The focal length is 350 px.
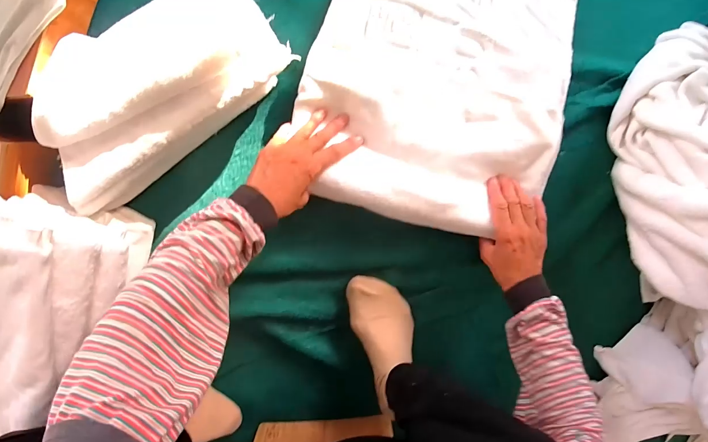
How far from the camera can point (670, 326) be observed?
430 mm

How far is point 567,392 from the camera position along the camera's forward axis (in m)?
0.313

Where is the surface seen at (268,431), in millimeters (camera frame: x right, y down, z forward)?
(-150, 350, 505)

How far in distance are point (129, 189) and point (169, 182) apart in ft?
0.203

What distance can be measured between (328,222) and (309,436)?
34.1cm

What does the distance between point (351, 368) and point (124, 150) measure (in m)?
0.439

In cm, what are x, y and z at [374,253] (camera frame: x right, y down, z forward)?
(2.8, 4.4, 47.9)

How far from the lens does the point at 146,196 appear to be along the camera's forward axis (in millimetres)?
461

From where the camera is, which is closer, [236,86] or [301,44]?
[236,86]

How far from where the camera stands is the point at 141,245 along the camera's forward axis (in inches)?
17.31

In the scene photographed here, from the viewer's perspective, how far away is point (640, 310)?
501 mm

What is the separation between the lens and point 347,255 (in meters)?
0.476

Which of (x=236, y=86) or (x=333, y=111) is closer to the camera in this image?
(x=236, y=86)

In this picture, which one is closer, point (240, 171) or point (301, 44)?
point (301, 44)

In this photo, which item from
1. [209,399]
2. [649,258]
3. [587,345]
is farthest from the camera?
[587,345]

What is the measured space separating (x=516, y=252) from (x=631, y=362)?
37.0cm

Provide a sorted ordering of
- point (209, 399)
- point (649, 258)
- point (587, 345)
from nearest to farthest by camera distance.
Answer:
point (649, 258)
point (209, 399)
point (587, 345)

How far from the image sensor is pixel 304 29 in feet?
1.370

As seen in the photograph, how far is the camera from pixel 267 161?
39.0cm

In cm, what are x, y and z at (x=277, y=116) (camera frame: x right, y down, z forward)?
(-10.1, -14.1, 44.9)

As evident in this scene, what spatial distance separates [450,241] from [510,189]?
4.76 inches

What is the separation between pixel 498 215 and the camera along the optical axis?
409mm

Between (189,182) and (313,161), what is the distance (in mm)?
197
